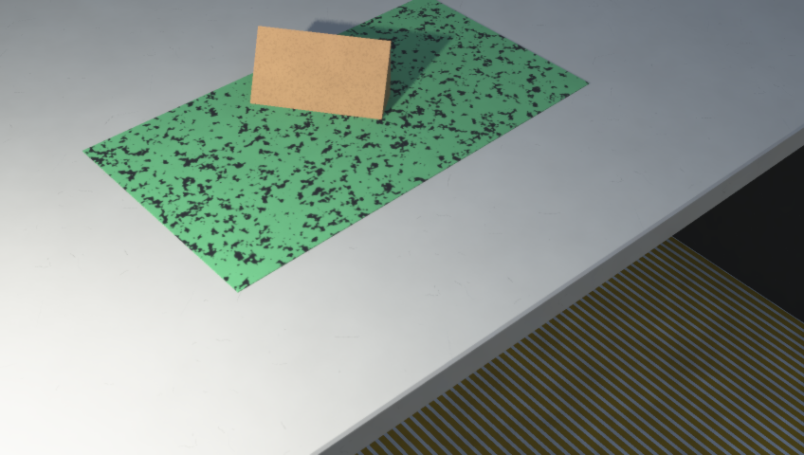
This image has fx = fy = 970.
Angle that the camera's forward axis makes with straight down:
47 deg
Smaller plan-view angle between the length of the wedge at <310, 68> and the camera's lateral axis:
10 deg
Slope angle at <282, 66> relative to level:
54 deg
